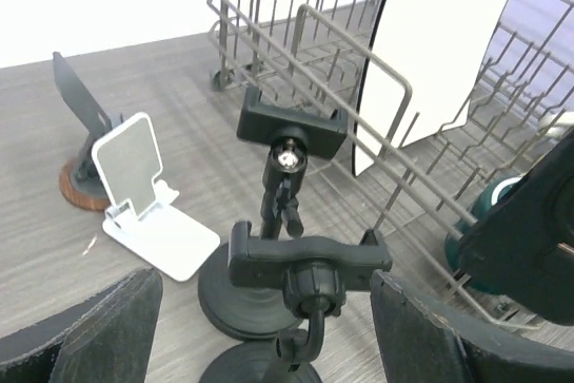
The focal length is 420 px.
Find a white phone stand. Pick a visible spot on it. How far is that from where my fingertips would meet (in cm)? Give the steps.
Where the fingertips would meet: pixel (265, 280), depth ≈ 14.9 cm
White phone stand: pixel (141, 221), depth ≈ 40.3 cm
Ahead = object depth - fingertip depth = 40.3 - 14.9 = 25.4 cm
Right of the fingertips ≈ -12.6 cm
Down from the fingertips ≈ -2.6 cm
Straight-line distance = sqrt(ahead^2 + right^2 + down^2) = sqrt(25.4^2 + (-12.6)^2 + (-2.6)^2) = 28.5 cm
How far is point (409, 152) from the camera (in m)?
0.56
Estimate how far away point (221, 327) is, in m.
0.37
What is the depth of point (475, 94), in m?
0.69
